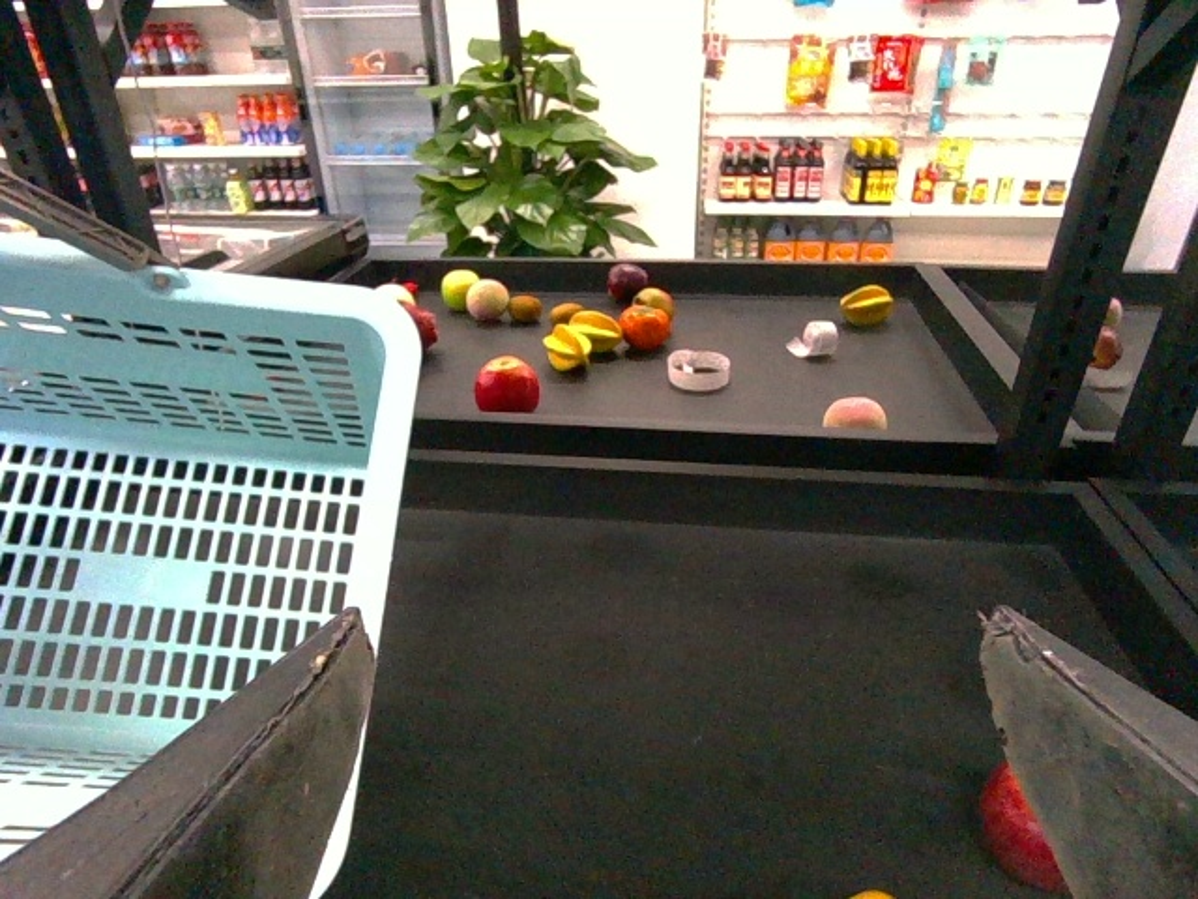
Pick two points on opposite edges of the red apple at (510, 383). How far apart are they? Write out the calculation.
Real span: about 8.7 cm
Edge pixels: (476, 383), (538, 383)
Span in the image = 538 - 476 = 62 px
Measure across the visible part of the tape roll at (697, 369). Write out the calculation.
Real span: about 9.3 cm
Edge pixels: (669, 370), (729, 370)
Span in the image = 729 - 669 = 60 px
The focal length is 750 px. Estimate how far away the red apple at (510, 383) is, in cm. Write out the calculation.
Distance = focal length * real span / span in the image = 750 * 8.7 / 62 = 105.2 cm
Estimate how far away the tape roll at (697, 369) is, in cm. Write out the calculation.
Distance = focal length * real span / span in the image = 750 * 9.3 / 60 = 116.3 cm
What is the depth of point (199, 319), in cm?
36.5
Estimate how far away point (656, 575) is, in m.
0.76
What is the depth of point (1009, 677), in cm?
9.3
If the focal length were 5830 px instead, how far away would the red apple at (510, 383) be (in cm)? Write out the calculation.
Distance = focal length * real span / span in the image = 5830 * 8.7 / 62 = 818.1 cm
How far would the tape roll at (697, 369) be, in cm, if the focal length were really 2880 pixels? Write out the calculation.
Distance = focal length * real span / span in the image = 2880 * 9.3 / 60 = 446.4 cm
